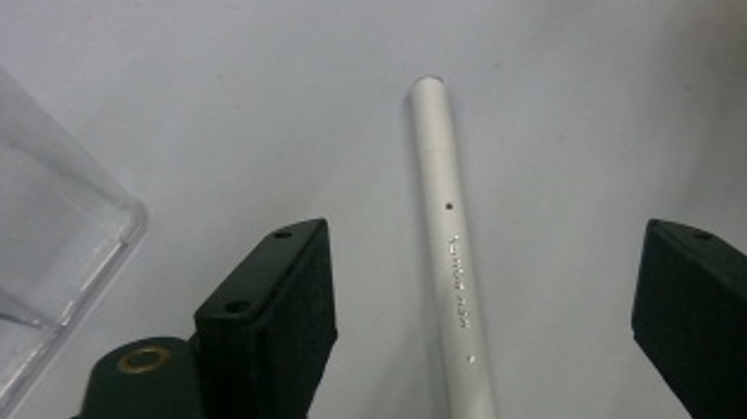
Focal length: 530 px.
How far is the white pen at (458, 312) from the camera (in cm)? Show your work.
Actual span ~ 1.2 cm
Endpoints: (439, 315), (477, 310)
Span in the image = sqrt((477 - 439)**2 + (315 - 310)**2) = 38 px
Depth = focal length * actual span / span in the image = 530 * 1.2 / 38 = 16.7 cm
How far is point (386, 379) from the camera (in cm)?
16.2
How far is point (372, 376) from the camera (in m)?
0.161
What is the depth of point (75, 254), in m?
0.156
